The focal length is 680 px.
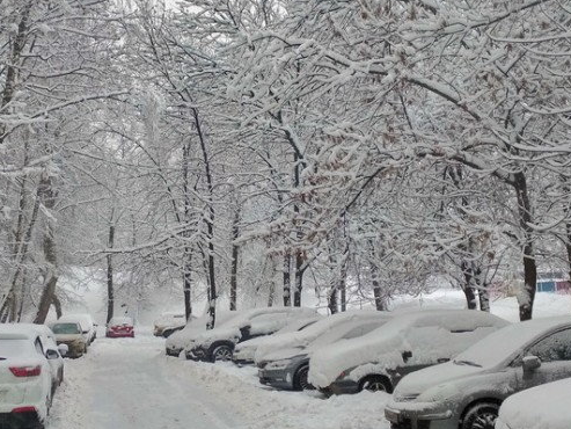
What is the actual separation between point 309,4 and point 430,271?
8851 mm

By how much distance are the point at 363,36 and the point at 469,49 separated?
1464 mm

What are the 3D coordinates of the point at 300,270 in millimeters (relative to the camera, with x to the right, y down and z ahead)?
(438, 1707, 21050)

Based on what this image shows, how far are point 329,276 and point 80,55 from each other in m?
12.3

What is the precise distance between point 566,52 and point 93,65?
1200cm

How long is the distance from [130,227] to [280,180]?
767 inches

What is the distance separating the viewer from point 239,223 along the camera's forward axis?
87.2 feet

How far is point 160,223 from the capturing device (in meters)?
30.8

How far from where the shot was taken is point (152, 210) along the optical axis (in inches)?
1208

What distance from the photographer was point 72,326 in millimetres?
26675

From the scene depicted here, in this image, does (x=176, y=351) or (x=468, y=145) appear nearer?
(x=468, y=145)

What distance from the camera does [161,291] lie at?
65.6 metres

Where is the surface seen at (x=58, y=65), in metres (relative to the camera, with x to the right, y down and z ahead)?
(-5.97, -3.91, 17.16)

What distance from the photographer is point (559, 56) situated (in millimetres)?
7783

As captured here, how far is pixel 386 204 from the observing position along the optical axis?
14.2 m

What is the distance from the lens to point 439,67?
1075cm

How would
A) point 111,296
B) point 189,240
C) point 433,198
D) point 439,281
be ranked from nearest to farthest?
point 433,198 → point 439,281 → point 189,240 → point 111,296

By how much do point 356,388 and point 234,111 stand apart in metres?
7.80

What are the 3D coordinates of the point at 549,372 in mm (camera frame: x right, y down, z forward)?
(3347, 2002, 9169)

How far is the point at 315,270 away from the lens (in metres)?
27.0

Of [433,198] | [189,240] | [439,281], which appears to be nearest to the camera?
[433,198]

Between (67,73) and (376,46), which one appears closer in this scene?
(376,46)

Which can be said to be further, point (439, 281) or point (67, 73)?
point (439, 281)
